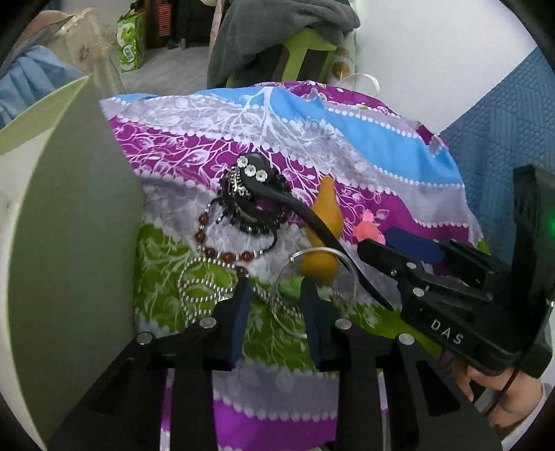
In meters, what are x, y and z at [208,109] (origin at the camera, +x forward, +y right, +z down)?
(0.179, -0.065, -0.117)

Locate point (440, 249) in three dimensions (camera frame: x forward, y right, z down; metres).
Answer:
(0.136, 0.137, 0.017)

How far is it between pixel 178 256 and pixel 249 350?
8.0 cm

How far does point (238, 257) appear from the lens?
0.146 metres

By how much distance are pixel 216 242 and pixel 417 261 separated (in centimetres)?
14.2

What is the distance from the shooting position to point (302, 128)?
8.12 inches

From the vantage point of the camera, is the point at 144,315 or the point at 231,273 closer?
the point at 144,315

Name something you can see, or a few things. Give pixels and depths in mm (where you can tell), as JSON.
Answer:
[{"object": "red bead bracelet", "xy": [222, 255]}, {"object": "patterned cloth", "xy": [347, 139]}, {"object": "orange gourd pendant", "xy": [329, 207], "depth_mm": 161}, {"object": "clear bangle", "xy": [319, 295]}, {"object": "pale green round box", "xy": [69, 215]}, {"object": "silver ball chain", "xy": [201, 288]}]

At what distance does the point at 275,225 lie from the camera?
14.9 cm

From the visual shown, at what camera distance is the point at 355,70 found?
549mm

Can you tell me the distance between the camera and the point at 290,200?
0.141 m

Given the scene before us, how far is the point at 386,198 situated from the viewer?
185 millimetres

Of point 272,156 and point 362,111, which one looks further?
point 362,111

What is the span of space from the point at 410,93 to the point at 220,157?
54.0 centimetres

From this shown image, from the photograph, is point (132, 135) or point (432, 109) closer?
point (132, 135)

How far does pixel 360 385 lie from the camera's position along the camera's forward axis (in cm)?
4.7

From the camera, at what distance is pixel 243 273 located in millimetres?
143

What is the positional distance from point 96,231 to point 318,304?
111mm
